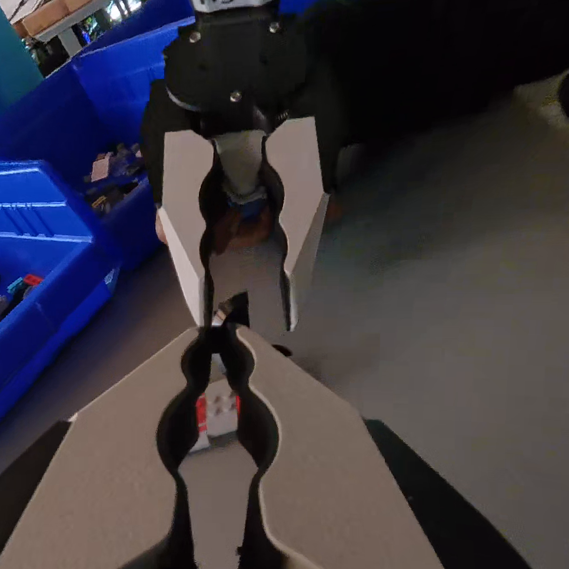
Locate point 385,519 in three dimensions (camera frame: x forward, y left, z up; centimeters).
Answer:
(7.2, -1.6, -3.8)

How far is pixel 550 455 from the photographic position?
0.568ft

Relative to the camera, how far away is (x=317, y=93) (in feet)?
0.842

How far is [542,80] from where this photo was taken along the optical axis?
37.9 centimetres

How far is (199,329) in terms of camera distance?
0.126 meters

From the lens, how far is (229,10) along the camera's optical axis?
0.266m

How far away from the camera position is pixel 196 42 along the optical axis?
26.3cm

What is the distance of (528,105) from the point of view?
363 millimetres

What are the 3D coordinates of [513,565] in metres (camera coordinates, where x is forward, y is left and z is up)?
(0.066, -0.033, -0.041)

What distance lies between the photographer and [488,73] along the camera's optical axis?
36.2 centimetres
